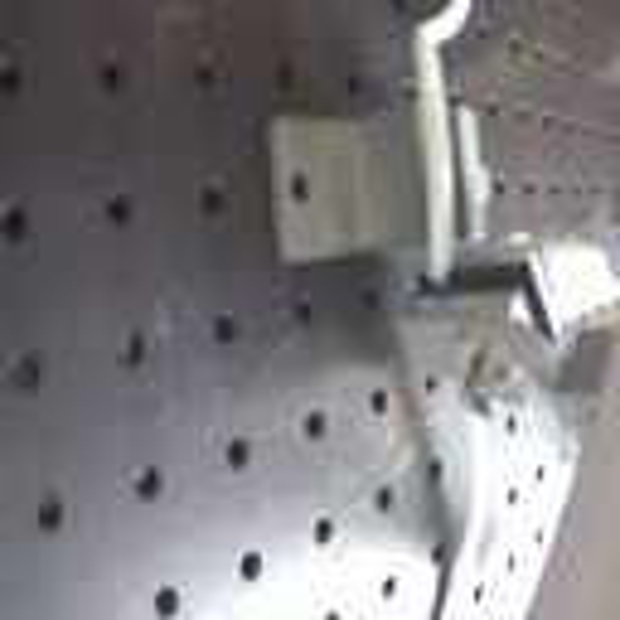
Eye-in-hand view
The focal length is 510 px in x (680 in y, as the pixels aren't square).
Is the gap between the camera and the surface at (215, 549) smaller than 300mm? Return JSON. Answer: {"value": true}
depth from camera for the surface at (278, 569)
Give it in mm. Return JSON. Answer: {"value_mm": 139}
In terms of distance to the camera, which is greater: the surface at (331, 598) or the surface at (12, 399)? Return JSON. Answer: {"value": "surface at (331, 598)"}
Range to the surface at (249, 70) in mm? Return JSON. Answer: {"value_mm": 131}
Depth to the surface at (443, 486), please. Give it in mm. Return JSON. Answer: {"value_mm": 180}
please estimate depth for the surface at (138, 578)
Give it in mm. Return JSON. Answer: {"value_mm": 115}
